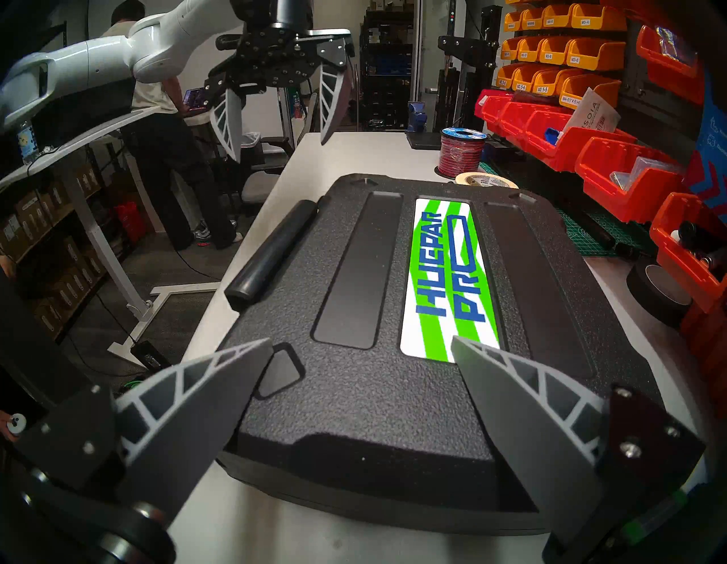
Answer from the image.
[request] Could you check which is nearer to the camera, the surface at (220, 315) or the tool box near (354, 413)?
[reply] The tool box near (354, 413).
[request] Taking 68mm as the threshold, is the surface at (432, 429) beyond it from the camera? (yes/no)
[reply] yes
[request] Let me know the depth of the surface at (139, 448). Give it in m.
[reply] About 0.048m from the camera.
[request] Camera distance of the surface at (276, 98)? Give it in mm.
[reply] Its depth is about 2081mm.
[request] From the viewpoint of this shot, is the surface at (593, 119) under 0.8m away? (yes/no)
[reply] yes
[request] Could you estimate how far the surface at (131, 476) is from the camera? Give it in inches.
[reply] About 1.7in from the camera.
